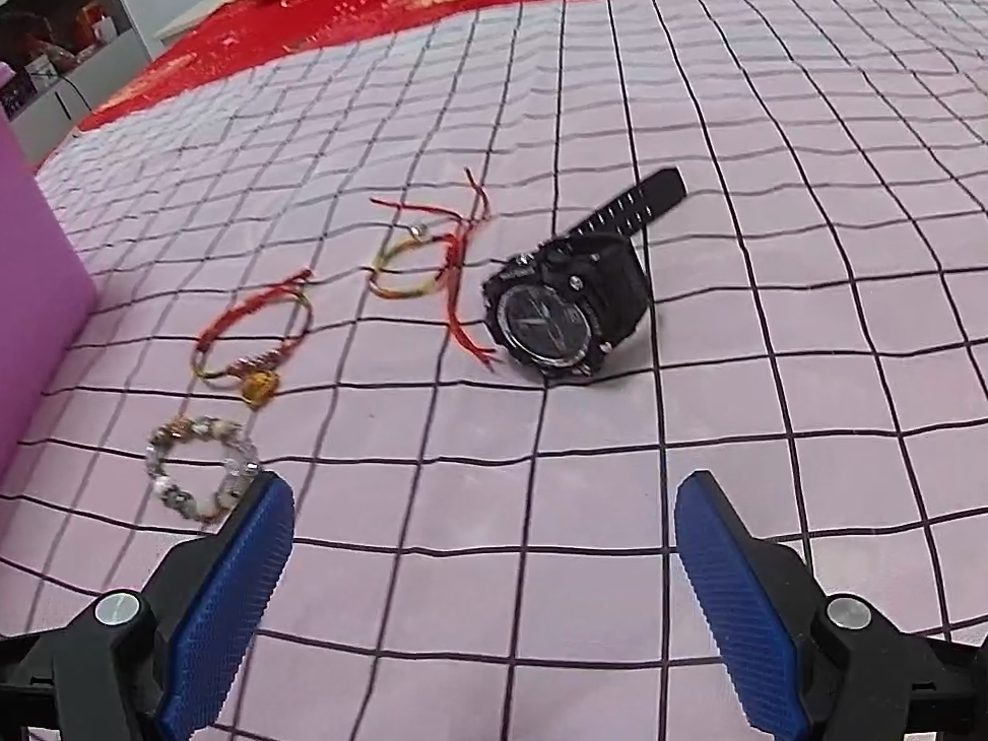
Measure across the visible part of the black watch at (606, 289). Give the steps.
Physical span ≈ 4.8 cm
Endpoints: (571, 230), (632, 332)
Span in the image = sqrt((632 - 571)^2 + (332 - 230)^2) = 119 px
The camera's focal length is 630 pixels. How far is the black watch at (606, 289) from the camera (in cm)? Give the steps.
Distance = focal length * physical span / span in the image = 630 * 4.8 / 119 = 25.4 cm
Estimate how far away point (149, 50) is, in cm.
207.8
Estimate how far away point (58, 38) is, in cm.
187.9
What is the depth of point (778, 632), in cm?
7.0
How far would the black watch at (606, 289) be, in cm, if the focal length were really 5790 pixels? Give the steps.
Distance = focal length * physical span / span in the image = 5790 * 4.8 / 119 = 233.5 cm
